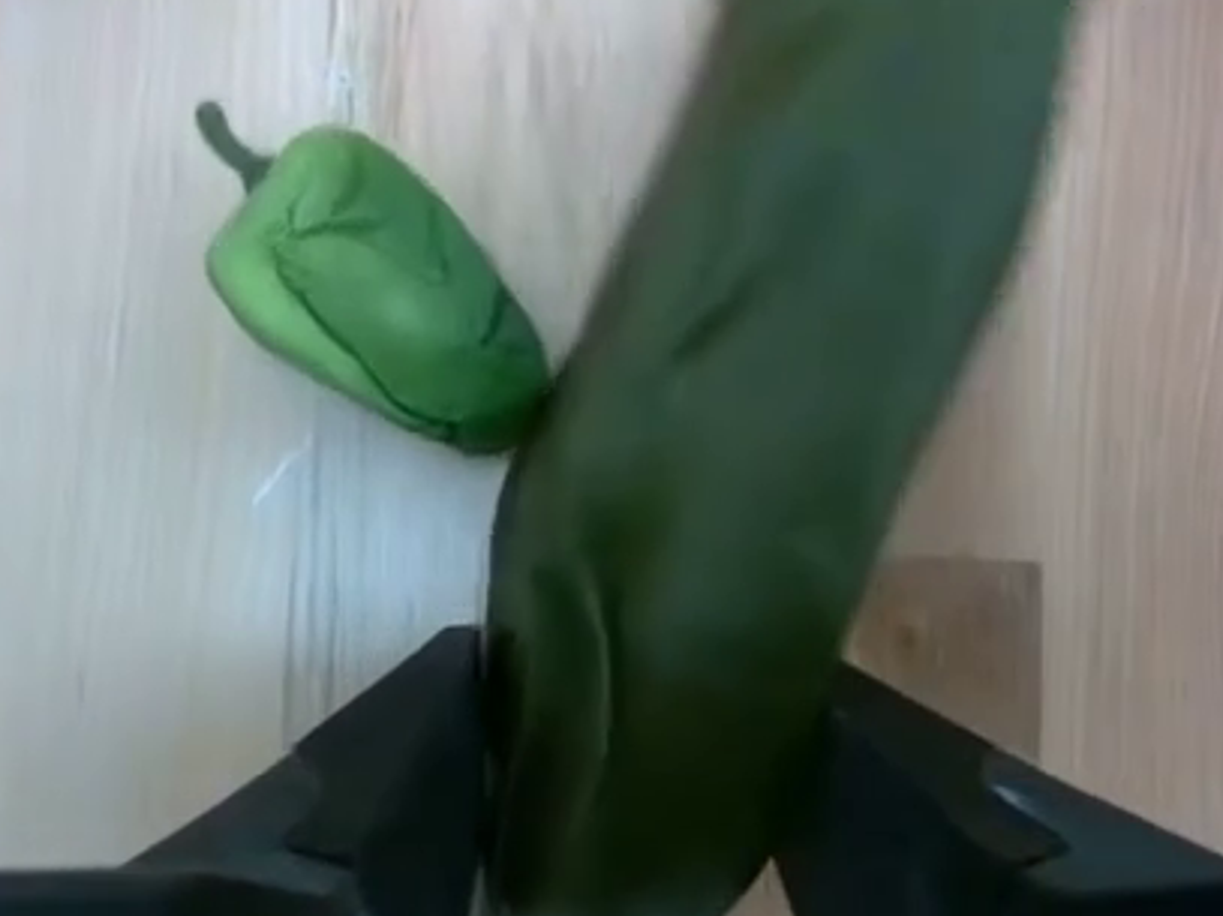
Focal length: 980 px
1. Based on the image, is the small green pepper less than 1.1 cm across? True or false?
False
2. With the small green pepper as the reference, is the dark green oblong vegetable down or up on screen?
Down
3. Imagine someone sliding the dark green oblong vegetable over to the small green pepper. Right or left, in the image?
Left
